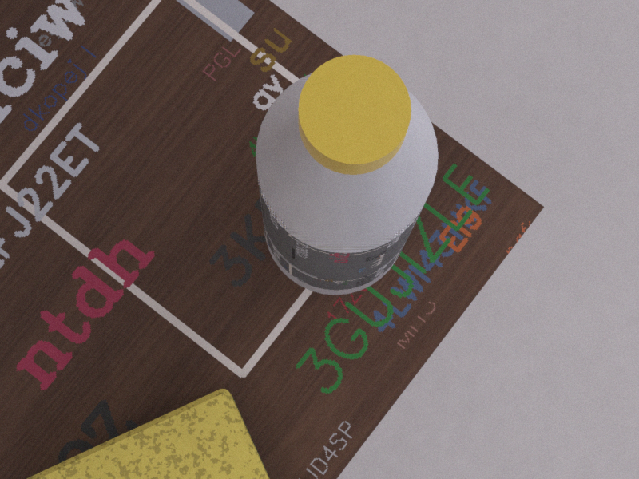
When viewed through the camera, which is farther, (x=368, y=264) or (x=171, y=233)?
(x=171, y=233)

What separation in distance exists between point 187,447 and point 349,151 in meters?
0.17

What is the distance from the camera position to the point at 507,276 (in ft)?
4.60

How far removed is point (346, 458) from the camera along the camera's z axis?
0.51m

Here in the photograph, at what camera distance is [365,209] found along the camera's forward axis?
38.6cm

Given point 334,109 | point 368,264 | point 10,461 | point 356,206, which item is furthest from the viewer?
point 10,461

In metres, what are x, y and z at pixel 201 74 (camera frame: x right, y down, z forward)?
(-0.047, -0.066, 0.532)

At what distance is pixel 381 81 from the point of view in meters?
0.36

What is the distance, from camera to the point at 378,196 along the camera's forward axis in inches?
15.07

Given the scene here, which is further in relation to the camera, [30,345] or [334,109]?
[30,345]

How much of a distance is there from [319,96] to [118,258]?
18.7 cm

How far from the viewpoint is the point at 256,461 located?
480 millimetres

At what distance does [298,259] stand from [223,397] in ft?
0.21

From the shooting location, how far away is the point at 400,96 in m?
0.35

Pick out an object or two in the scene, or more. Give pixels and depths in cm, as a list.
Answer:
- bottle (343, 173): 36.4 cm

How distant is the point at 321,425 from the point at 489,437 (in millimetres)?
891

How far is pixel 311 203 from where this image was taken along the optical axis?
38.7 cm

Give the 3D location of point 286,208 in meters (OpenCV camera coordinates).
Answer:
(-0.010, -0.009, 0.397)
